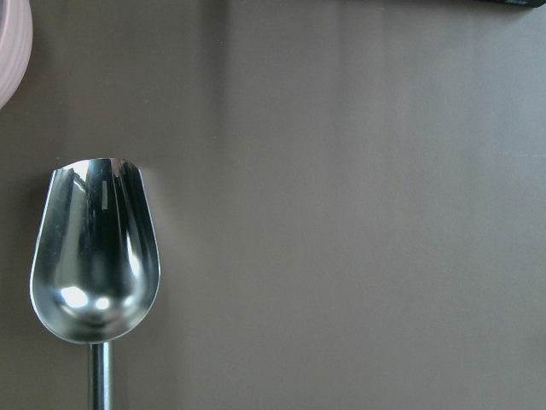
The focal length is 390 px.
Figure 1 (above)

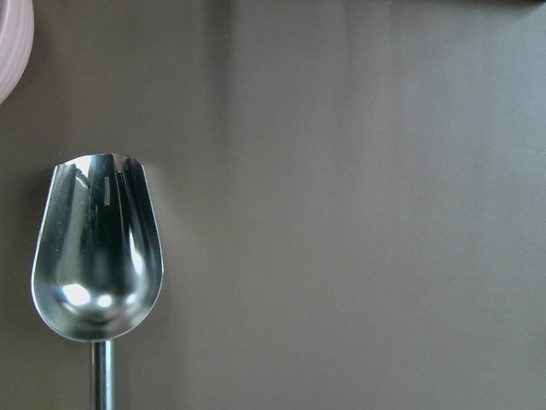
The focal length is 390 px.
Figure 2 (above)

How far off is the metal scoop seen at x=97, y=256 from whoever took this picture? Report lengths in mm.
That's 317 millimeters.
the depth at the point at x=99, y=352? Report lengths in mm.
Its depth is about 306 millimeters.
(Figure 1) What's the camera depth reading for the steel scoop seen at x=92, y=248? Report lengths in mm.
It's about 322 millimeters away.
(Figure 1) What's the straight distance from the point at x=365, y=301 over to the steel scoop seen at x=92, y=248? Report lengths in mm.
About 247 millimeters apart.
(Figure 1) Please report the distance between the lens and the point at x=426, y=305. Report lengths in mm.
It's 381 millimeters away.
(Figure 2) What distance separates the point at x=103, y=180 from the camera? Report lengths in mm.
326 millimeters or so.
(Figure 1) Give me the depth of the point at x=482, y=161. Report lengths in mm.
Its depth is about 383 millimeters.
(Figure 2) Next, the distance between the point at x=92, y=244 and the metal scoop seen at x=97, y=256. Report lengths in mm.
About 10 millimeters.
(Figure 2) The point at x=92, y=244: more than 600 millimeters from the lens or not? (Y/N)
N
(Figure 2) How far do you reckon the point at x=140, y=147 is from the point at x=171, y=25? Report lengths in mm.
~109 millimeters
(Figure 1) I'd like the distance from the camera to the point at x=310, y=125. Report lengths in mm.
Estimated at 365 millimeters.
